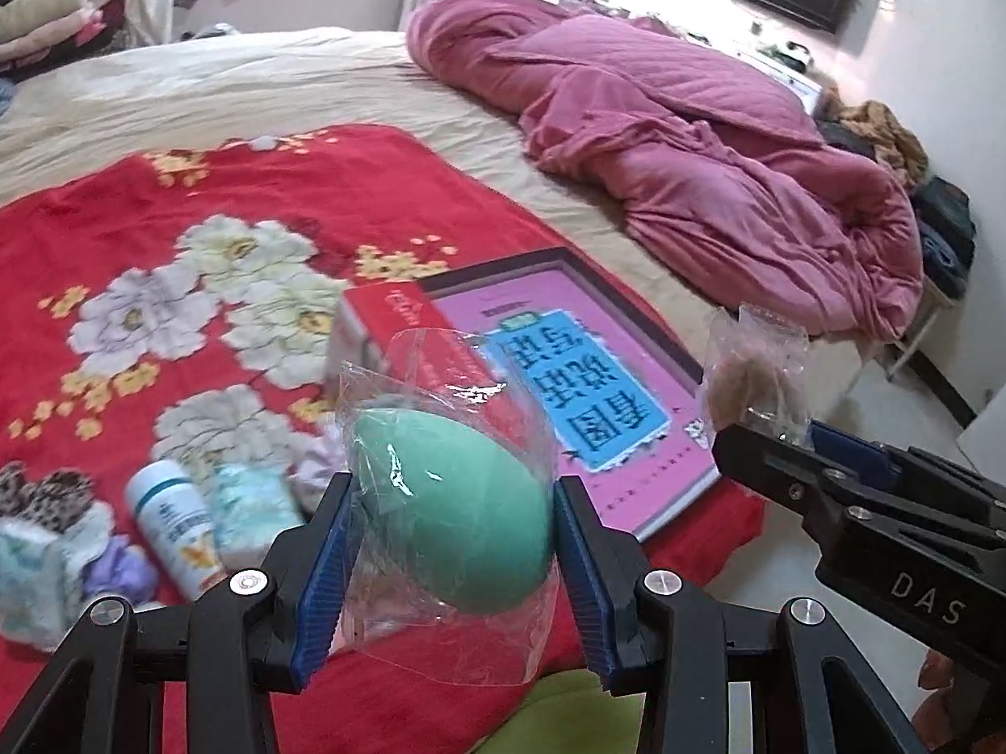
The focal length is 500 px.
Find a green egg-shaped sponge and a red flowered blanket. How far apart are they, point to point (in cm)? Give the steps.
Green egg-shaped sponge: pixel (459, 513), depth: about 9.7 cm
Red flowered blanket: pixel (145, 309), depth: about 41.6 cm
Gap across the image: about 31.8 cm
Depth gap = 41.6 - 9.7 = 31.9 cm
Distance = sqrt(gap across the image^2 + depth gap^2) = sqrt(31.8^2 + 31.9^2) = 45.0 cm
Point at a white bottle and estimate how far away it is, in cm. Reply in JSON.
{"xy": [163, 498], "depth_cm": 25.6}
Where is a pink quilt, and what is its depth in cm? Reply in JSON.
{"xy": [723, 178], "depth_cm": 59.2}
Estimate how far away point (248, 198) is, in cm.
56.8
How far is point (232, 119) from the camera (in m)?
0.783
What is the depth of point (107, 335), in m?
0.385
